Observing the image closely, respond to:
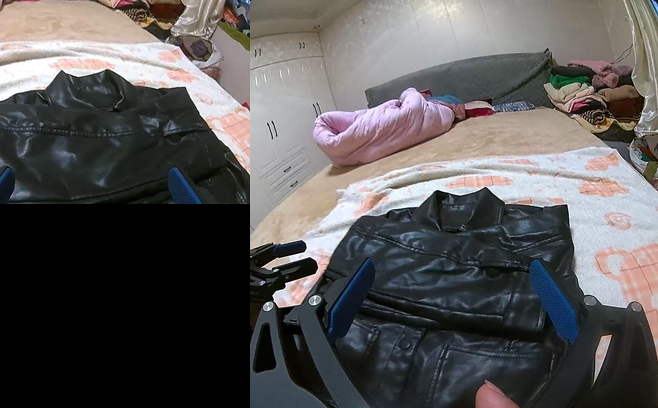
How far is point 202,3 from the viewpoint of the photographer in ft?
5.316

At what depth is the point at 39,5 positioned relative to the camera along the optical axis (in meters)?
1.136

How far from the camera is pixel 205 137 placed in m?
0.324

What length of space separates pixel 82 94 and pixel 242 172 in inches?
14.43

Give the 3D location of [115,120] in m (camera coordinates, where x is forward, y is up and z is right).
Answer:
(0.307, -0.030, -0.016)

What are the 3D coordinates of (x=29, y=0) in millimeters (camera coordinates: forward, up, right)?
(1254, 864, -740)

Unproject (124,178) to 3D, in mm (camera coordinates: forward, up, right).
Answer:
(223, -94, 1)

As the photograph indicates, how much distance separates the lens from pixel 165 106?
0.387 m

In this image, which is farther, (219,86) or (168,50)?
(168,50)

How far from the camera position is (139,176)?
0.760 ft

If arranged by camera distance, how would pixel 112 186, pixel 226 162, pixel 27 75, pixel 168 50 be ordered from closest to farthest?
1. pixel 112 186
2. pixel 226 162
3. pixel 27 75
4. pixel 168 50

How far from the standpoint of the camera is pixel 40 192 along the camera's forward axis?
0.552 ft

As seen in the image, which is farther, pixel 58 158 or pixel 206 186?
pixel 206 186

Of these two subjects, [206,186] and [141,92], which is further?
[141,92]

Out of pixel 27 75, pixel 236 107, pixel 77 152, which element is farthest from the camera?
pixel 236 107

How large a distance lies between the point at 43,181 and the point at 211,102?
1.688 ft

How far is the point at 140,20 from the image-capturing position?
160.5 centimetres

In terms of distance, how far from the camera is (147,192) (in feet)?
0.730

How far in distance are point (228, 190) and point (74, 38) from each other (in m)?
0.685

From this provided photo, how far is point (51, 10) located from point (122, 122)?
1.065m

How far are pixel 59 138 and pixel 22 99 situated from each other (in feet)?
0.401

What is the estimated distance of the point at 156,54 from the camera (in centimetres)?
75.7

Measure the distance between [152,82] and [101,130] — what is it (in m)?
0.278
